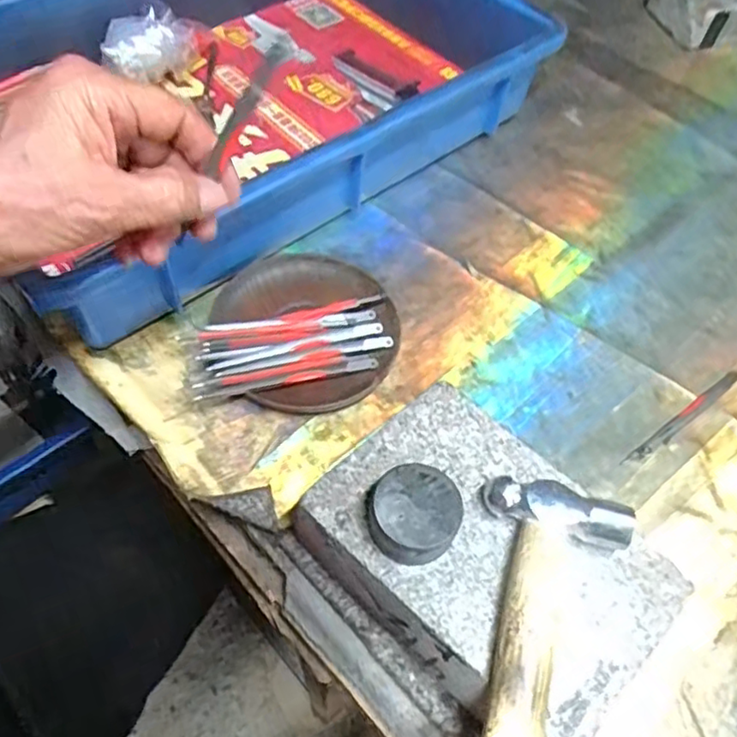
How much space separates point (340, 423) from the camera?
1.213ft

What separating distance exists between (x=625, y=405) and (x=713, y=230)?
19.2 cm

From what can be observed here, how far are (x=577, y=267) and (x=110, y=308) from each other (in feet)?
1.01

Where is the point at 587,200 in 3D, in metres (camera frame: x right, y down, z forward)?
(0.170, -0.130, 0.490)

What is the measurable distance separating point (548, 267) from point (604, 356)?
0.269 feet

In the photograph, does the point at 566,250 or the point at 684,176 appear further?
the point at 684,176

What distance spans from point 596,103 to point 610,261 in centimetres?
20.2

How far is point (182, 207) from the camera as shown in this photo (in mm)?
261

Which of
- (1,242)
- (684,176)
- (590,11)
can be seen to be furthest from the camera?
(590,11)

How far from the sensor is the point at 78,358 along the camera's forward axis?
378mm

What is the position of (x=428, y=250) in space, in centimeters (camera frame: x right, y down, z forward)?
(4.3, -8.5, 45.5)

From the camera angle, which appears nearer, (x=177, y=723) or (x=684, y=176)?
(x=684, y=176)

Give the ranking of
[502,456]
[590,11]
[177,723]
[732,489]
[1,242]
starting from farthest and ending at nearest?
1. [177,723]
2. [590,11]
3. [732,489]
4. [502,456]
5. [1,242]

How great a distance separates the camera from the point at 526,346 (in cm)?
40.7

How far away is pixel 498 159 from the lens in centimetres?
52.1

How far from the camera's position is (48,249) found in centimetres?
23.8

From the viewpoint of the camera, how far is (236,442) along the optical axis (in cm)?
35.9

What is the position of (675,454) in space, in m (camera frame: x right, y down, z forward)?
(0.181, 0.051, 0.372)

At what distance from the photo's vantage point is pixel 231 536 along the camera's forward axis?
1.140 ft

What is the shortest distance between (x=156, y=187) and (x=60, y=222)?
38 mm

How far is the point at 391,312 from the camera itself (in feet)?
1.31

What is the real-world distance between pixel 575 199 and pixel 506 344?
0.16 meters

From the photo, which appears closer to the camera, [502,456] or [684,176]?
[502,456]
